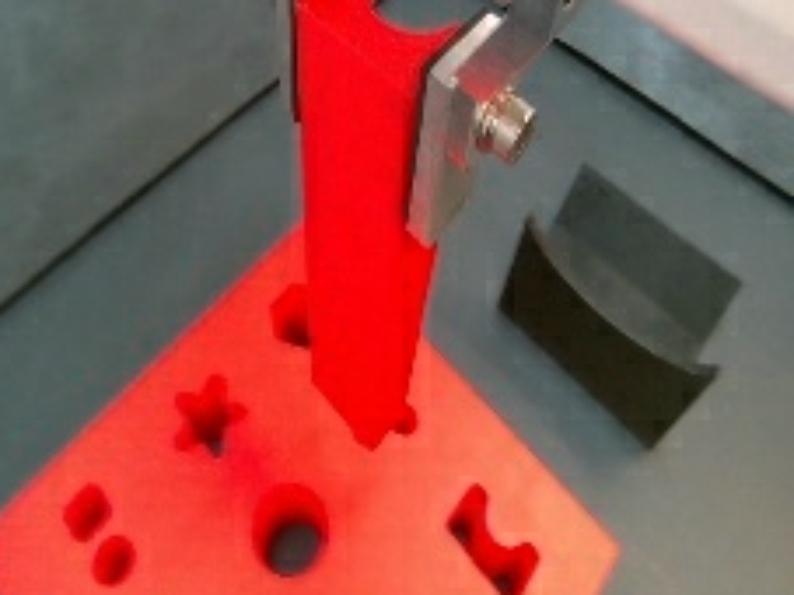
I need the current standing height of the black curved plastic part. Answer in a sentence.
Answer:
In this pose, the height of the black curved plastic part is 6.4 centimeters.
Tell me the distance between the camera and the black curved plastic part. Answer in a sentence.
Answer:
The estimated depth of the black curved plastic part from the camera is 39.4 centimeters.
